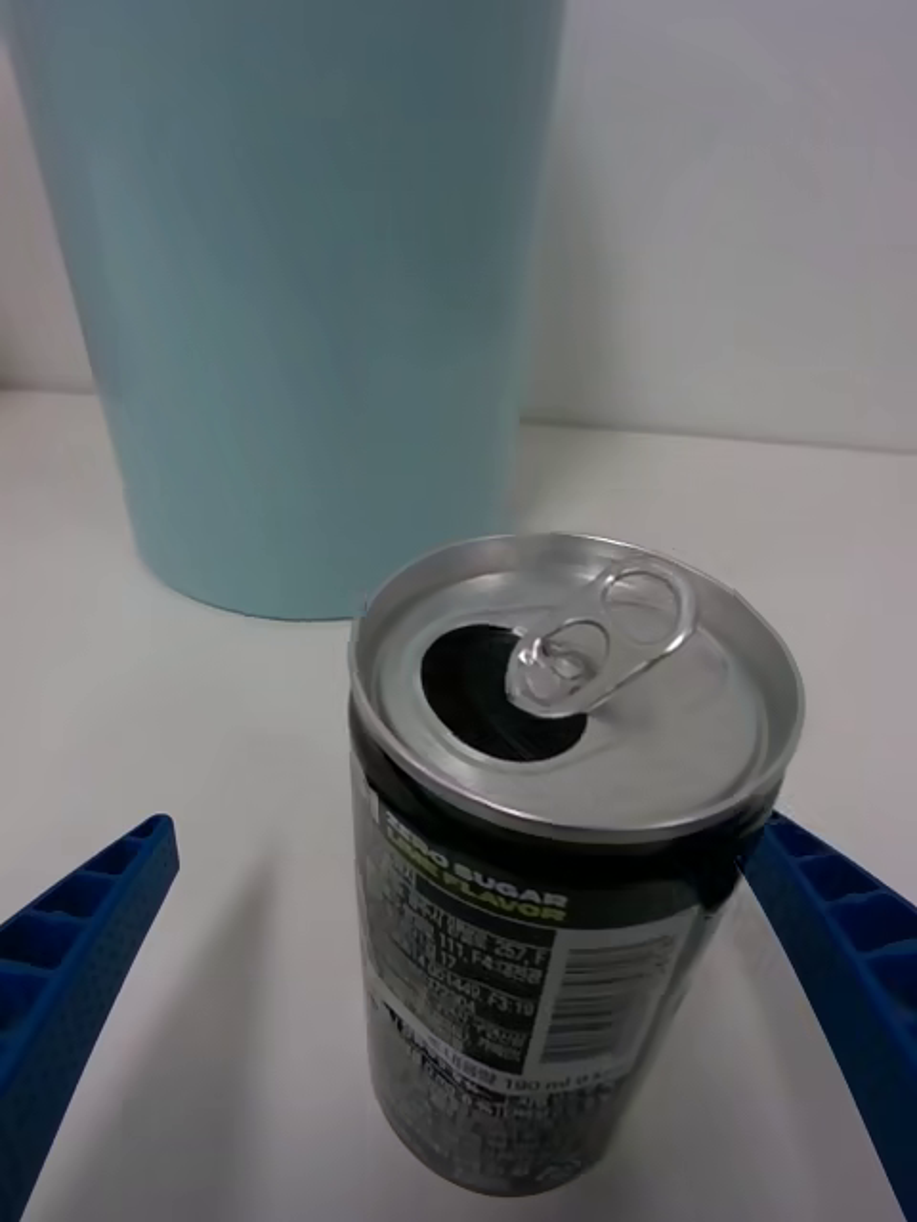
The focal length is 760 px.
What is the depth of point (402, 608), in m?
0.099
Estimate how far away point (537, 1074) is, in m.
0.098
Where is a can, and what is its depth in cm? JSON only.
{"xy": [549, 795], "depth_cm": 7.4}
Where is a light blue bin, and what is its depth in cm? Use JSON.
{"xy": [300, 298], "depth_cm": 19.1}
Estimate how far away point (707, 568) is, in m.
0.297
